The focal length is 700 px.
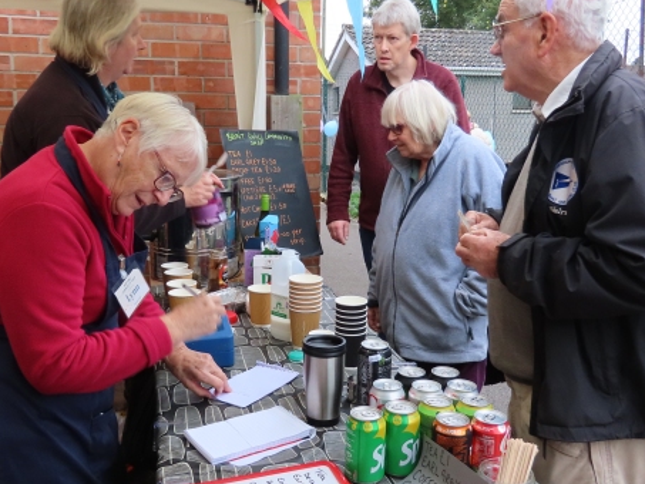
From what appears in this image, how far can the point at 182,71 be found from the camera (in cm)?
407

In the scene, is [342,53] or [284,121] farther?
[342,53]

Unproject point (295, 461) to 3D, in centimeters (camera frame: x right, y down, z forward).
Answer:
(-6, 49, 155)

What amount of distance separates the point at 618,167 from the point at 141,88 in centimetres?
312

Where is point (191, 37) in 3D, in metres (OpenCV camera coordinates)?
(-0.75, -1.17, 4.06)

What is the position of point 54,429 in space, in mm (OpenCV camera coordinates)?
(-619, 433, 1620)

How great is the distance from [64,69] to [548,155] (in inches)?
70.3

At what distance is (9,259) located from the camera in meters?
1.43

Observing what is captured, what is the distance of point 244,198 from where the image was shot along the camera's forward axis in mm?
3891

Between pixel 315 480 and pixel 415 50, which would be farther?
pixel 415 50

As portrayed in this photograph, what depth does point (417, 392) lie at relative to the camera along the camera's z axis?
151 centimetres

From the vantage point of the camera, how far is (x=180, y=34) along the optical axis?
13.3 ft

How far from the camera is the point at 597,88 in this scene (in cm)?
163

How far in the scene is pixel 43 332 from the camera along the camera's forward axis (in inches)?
57.0

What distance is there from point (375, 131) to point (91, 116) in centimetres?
173

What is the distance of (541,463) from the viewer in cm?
176

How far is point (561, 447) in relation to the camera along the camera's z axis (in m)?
1.70

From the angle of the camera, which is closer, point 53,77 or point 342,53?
point 53,77

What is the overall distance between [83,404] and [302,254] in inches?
95.7

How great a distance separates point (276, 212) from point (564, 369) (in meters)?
2.58

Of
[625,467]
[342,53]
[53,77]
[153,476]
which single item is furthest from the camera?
[342,53]

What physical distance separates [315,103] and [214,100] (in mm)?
625

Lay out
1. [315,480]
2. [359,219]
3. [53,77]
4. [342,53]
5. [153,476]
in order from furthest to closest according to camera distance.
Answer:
[342,53]
[359,219]
[153,476]
[53,77]
[315,480]
